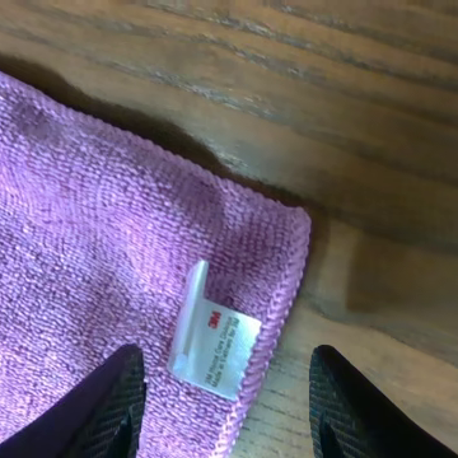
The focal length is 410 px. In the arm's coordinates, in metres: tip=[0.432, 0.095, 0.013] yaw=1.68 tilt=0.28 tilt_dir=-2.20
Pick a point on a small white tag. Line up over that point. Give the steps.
Small white tag: pixel (218, 331)
Going straight down, the gripper lands at: (238, 338)
Offset right in the picture ≈ -0.006 m
Offset up in the picture ≈ 0.002 m
Picture right, in the arm's axes = (cos(yaw), sin(yaw)) = (cos(1.68), sin(1.68)) = (-0.109, 0.994)
Picture up, in the arm's axes = (-sin(yaw), cos(yaw)) = (-0.994, -0.109)
Move = offset right × picture right + offset up × picture up = -0.006 × (-0.109, 0.994) + 0.002 × (-0.994, -0.109) = (-0.001, -0.006) m
Goal = tip + move = (0.432, 0.095) + (-0.001, -0.006) = (0.431, 0.089) m
Distance to move = √((-0.001)² + (-0.006)²) = 0.006 m
Lined up already (within 0.02 m)? 0.006 < 0.02, so yes
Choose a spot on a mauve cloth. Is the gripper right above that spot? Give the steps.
Mauve cloth: pixel (19, 227)
Going straight down, the gripper lands at: (238, 338)
Offset right in the picture ≈ -0.067 m
Offset up in the picture ≈ 0.028 m
Picture right, in the arm's axes = (cos(yaw), sin(yaw)) = (cos(1.68), sin(1.68)) = (-0.109, 0.994)
Picture up, in the arm's axes = (-sin(yaw), cos(yaw)) = (-0.994, -0.109)
Move = offset right × picture right + offset up × picture up = -0.067 × (-0.109, 0.994) + 0.028 × (-0.994, -0.109) = (-0.021, -0.070) m
Goal = tip + move = (0.432, 0.095) + (-0.021, -0.070) = (0.411, 0.025) m
Distance to move = √((-0.021)² + (-0.070)²) = 0.073 m
Lined up (within 0.02 m)? 0.073 ≥ 0.02, so no
